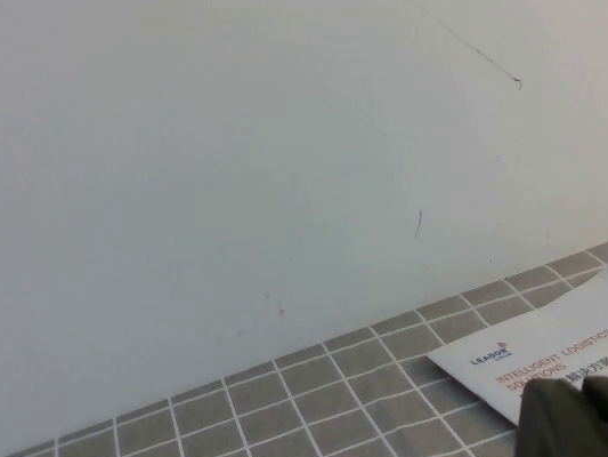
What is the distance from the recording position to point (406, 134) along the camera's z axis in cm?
61.4

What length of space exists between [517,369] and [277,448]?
208mm

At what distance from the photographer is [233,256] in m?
0.60

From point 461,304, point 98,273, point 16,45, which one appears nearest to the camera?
point 16,45

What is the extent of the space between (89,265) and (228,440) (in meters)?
0.18

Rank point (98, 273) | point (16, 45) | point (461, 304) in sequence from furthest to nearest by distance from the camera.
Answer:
point (461, 304) > point (98, 273) > point (16, 45)

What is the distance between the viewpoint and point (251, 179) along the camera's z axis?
0.58m

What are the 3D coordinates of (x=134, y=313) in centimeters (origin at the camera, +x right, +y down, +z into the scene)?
(-14.7, 7.4, 59.2)

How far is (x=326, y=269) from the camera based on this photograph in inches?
25.25

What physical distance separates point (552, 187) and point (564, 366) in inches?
7.92

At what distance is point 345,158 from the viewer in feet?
1.98

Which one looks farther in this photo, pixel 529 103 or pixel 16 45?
pixel 529 103

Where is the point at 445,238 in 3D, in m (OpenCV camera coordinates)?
(0.138, 0.010, 0.672)

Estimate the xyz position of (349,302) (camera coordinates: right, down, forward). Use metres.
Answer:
(0.044, 0.071, 0.664)

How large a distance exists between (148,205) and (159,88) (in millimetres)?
94

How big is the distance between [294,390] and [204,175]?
208 millimetres

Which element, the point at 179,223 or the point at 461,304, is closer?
the point at 179,223

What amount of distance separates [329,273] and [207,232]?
128 mm

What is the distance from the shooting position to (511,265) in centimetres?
71.2

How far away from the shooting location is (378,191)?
2.057 feet

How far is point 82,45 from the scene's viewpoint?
493 millimetres

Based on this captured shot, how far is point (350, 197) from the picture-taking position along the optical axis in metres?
0.62

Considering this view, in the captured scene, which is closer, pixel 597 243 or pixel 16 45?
pixel 16 45
